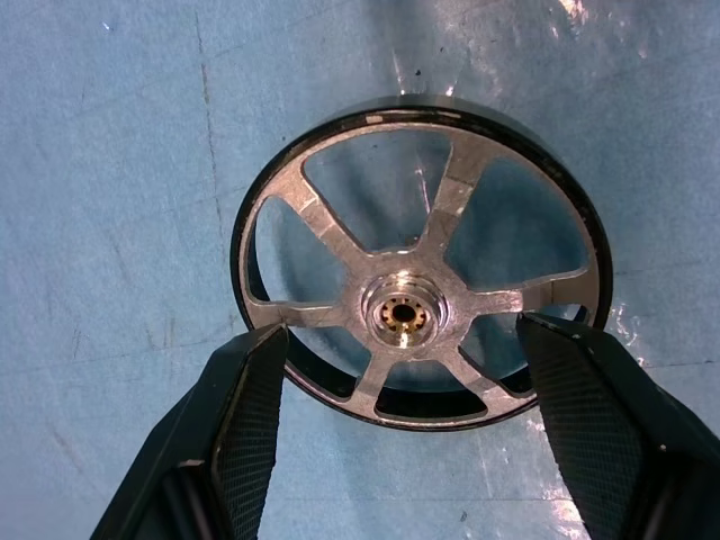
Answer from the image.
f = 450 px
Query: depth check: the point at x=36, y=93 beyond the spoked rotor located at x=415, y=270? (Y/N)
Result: Y.
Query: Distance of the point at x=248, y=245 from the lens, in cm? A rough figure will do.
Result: Roughly 11 centimetres from the viewpoint.
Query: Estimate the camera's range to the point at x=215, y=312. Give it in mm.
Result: The depth is 146 millimetres.
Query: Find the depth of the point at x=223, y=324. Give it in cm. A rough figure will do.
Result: It's roughly 15 centimetres from the lens.
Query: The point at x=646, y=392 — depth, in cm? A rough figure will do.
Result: I'd say 7 centimetres.
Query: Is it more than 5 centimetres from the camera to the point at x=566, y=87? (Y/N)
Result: Y.
